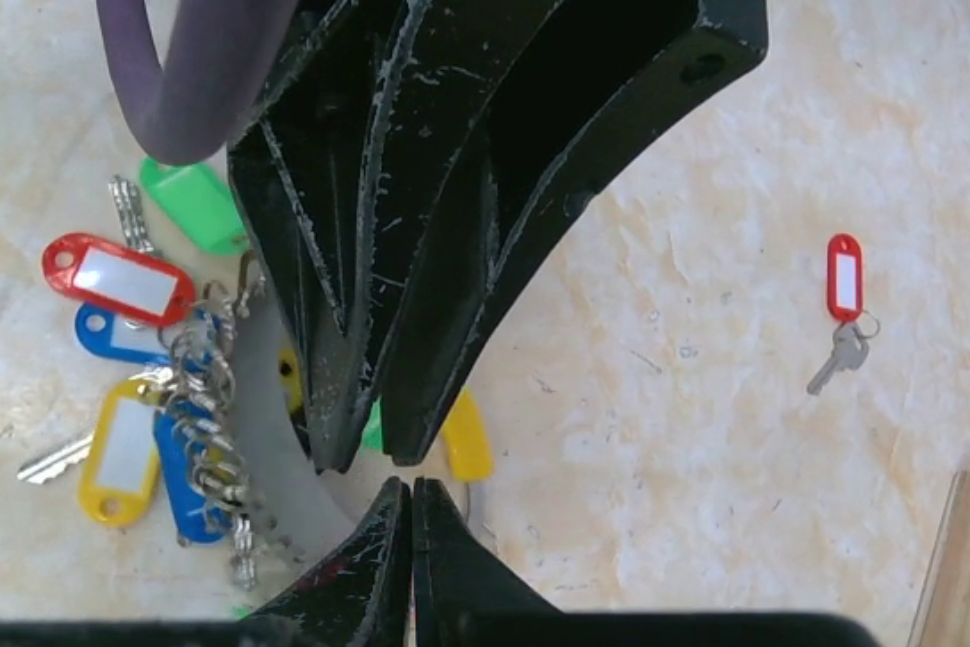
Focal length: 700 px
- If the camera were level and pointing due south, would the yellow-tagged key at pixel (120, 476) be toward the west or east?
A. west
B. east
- B
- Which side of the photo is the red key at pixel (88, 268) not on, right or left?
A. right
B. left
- A
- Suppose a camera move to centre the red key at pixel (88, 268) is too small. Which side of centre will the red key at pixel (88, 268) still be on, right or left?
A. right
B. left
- B
